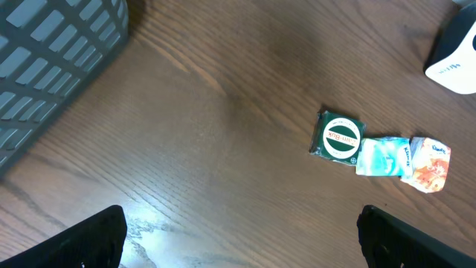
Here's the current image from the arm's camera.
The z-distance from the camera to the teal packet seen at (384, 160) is 33 cm.
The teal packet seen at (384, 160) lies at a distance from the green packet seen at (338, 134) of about 7 cm.
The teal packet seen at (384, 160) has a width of 5 cm.
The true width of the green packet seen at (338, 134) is 7 cm.
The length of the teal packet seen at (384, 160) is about 8 cm.
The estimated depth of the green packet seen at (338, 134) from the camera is 33 cm.
